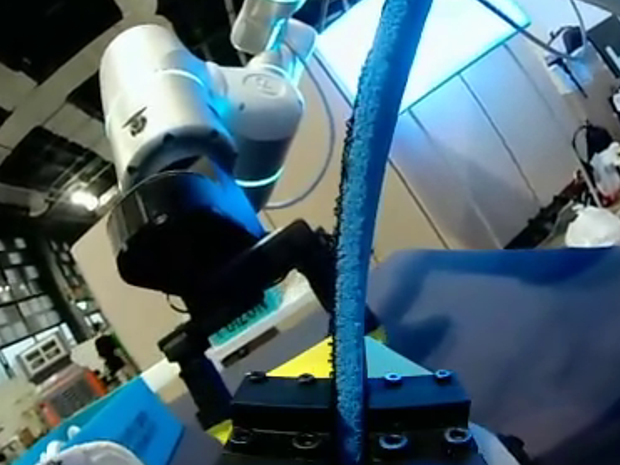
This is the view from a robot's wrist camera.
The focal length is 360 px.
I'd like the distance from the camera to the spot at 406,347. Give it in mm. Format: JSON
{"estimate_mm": 417}

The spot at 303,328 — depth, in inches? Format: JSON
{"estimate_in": 33.0}

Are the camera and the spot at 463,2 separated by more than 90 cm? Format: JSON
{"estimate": true}

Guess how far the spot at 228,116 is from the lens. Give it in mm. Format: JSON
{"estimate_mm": 313}

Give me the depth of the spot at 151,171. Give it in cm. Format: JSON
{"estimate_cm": 22.7}

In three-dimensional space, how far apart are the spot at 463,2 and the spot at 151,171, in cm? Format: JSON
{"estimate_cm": 185.0}

